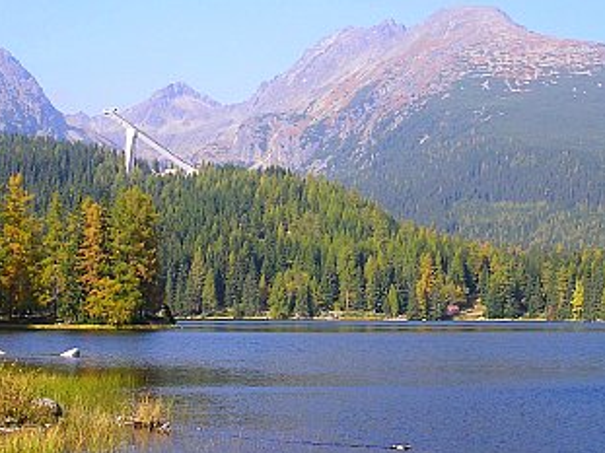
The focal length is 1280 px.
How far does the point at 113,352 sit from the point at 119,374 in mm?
17629

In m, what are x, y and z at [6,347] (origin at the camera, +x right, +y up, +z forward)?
(-16.76, -6.87, 71.87)

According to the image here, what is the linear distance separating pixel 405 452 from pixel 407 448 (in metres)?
0.61

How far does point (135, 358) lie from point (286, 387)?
56.4ft

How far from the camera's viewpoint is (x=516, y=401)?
157 ft

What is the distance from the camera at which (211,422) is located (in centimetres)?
3830

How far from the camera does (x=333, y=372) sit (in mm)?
60983

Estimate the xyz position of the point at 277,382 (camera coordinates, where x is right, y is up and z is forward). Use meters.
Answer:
(-1.07, -6.57, 54.44)

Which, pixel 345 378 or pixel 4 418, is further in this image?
pixel 345 378

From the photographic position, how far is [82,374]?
168 ft

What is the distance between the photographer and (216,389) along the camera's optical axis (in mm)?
49332

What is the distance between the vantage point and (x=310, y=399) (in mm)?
46524

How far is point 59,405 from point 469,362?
38.3m

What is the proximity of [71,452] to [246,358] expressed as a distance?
3989cm

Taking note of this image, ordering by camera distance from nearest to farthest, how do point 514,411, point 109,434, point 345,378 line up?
1. point 109,434
2. point 514,411
3. point 345,378

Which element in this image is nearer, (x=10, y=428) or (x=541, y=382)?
(x=10, y=428)

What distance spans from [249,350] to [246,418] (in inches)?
1587

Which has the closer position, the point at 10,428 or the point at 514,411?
the point at 10,428

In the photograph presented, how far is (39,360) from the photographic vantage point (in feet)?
196

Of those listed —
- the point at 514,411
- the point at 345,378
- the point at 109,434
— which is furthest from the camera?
the point at 345,378

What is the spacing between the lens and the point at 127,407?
39.2m

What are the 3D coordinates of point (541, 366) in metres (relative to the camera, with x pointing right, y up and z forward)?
(12.49, -7.35, 68.95)

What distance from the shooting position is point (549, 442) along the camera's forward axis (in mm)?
36782
